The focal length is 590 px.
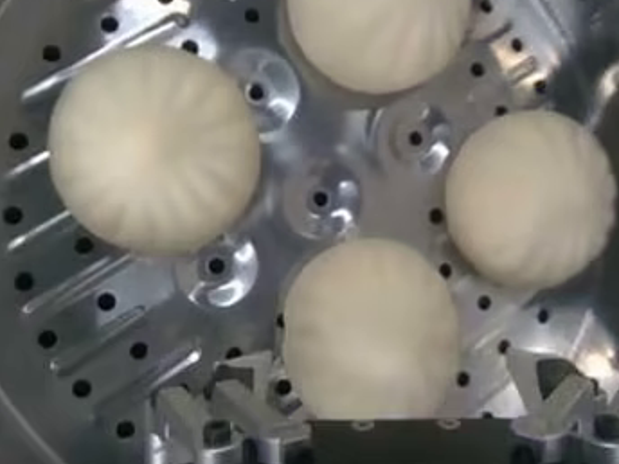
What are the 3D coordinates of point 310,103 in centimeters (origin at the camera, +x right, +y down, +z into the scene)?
(0.1, -5.3, 24.6)

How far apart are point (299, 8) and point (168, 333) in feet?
0.44

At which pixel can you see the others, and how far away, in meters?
(157,151), 0.201 meters

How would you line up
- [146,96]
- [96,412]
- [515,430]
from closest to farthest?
[515,430], [146,96], [96,412]

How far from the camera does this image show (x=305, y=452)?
151 mm

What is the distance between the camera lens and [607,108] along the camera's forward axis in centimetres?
24.7

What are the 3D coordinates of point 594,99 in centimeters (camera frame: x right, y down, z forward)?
(12.6, -5.8, 25.1)

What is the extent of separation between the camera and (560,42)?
9.98 inches

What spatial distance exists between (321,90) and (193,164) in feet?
0.23

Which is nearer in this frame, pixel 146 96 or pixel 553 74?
pixel 146 96

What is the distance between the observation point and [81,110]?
202 mm

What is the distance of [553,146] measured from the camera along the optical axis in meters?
0.23

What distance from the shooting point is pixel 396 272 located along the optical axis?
218 mm

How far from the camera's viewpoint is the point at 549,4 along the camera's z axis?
0.25 metres

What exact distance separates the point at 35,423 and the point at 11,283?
0.170 ft

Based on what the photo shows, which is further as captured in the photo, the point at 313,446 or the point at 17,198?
the point at 17,198

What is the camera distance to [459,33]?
0.23 meters
